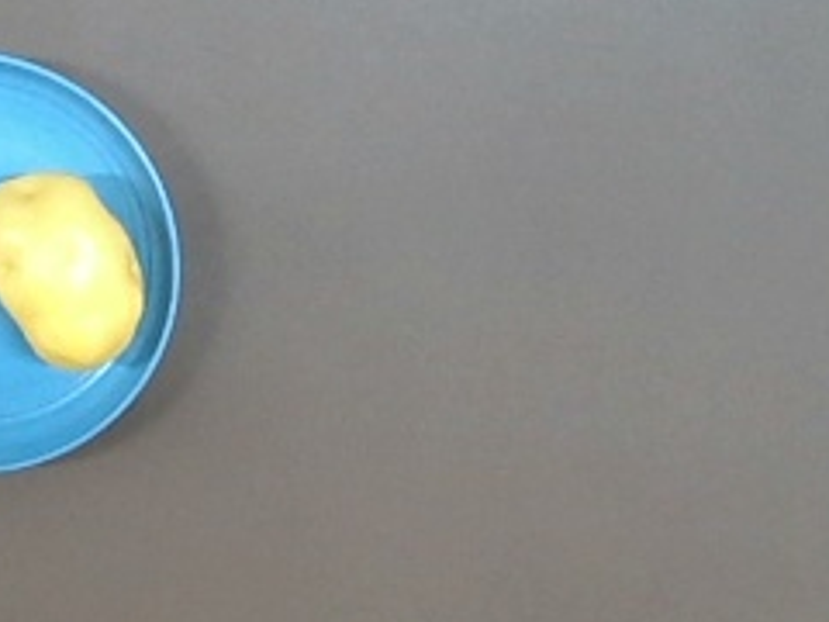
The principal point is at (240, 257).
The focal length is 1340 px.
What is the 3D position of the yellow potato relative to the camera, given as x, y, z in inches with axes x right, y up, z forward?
(-3.1, -0.1, 23.2)
